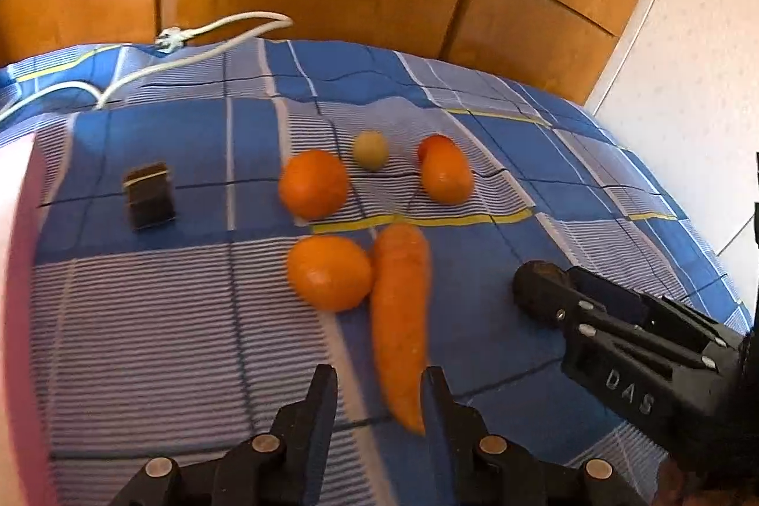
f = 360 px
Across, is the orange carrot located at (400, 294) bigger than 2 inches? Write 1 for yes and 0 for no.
0

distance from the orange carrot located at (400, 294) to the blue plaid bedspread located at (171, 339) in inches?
Approximately 4.0 inches.

